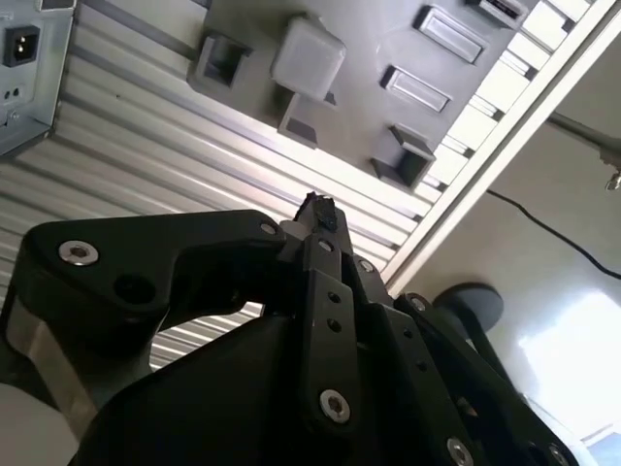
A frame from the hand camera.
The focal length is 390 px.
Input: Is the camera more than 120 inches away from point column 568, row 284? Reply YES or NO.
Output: NO
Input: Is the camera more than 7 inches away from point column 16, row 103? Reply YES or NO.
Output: YES
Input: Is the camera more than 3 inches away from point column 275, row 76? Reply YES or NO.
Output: YES
